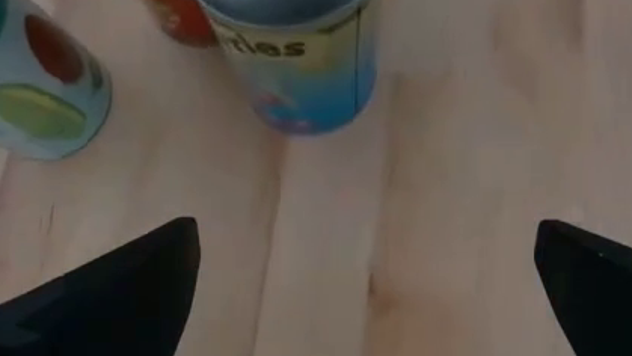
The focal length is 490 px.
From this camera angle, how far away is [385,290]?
22.6 centimetres

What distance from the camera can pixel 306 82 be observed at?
18.4cm

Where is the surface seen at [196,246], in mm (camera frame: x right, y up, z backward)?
(-26, -15, -107)

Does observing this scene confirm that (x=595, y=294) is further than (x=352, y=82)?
No

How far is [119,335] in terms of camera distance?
0.246ft

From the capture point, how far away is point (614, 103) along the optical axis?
0.788 ft

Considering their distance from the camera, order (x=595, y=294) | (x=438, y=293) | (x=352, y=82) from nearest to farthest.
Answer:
1. (x=595, y=294)
2. (x=352, y=82)
3. (x=438, y=293)

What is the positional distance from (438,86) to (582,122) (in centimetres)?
7.4

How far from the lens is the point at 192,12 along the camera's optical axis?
8.66 inches

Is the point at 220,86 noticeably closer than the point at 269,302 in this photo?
No

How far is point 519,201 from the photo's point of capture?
23.2 centimetres

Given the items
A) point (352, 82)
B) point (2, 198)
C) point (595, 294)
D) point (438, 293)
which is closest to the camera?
point (595, 294)

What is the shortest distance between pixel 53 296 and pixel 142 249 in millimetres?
19

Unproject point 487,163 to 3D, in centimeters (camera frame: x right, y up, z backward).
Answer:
(8.5, 0.7, -23.7)

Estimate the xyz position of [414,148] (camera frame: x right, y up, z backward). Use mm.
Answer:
(49, 15, -240)

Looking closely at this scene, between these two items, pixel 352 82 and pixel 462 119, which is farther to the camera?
pixel 462 119

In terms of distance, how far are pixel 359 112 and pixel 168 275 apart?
16.5 centimetres

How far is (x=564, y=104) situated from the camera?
241mm

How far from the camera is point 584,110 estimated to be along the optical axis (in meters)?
0.24

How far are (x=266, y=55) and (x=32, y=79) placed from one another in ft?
0.33

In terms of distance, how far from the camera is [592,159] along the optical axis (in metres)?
0.23

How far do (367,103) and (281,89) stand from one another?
0.07 m
